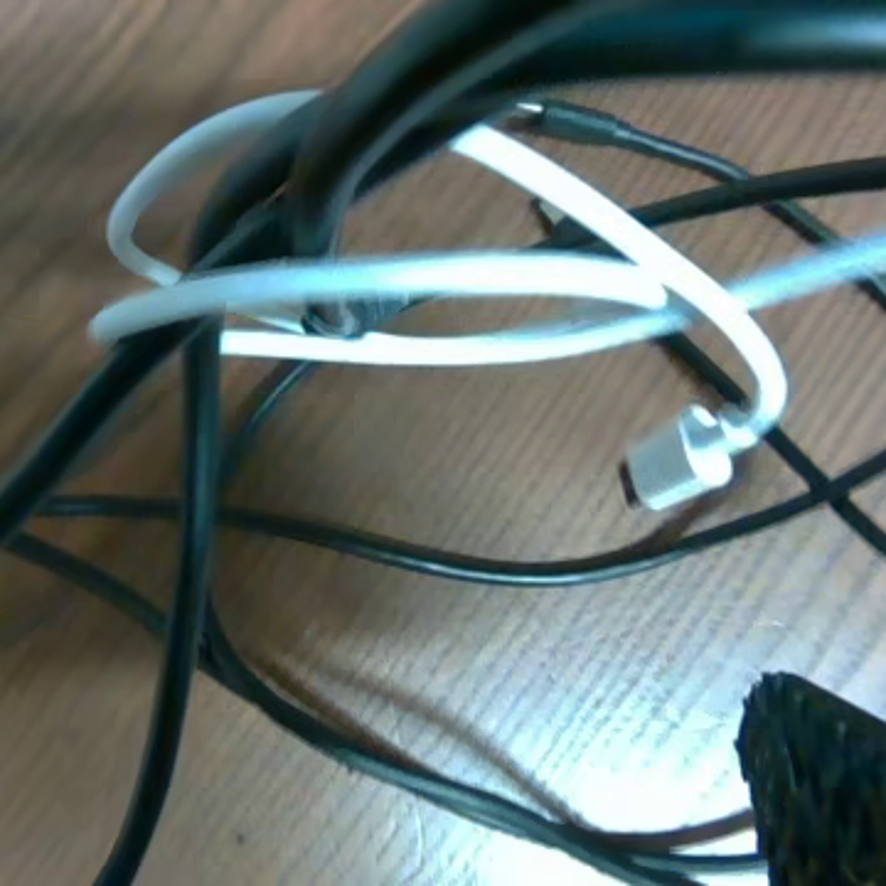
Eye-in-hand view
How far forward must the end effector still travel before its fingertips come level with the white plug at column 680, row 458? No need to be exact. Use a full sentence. The remaining forward travel before the fingers are even with the white plug at column 680, row 458 is 10 centimeters.
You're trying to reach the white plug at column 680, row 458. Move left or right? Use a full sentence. The lateral correction needed for the white plug at column 680, row 458 is to the right.
